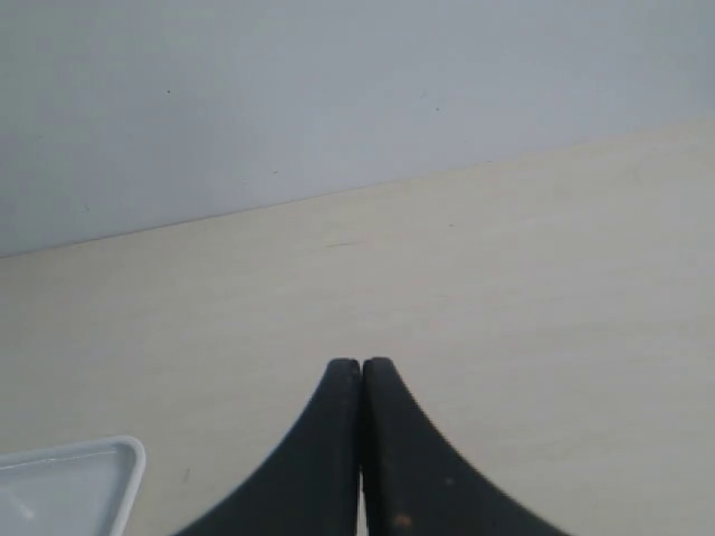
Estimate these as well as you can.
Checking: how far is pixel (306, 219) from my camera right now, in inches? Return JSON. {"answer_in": 25.1}
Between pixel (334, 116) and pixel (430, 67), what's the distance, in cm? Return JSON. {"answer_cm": 12.2}
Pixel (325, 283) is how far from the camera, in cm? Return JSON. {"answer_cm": 51.7}
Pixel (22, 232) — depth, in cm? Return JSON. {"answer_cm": 71.3}
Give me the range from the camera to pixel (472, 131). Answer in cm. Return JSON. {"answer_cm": 65.9}
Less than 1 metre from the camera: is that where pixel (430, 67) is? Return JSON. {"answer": true}
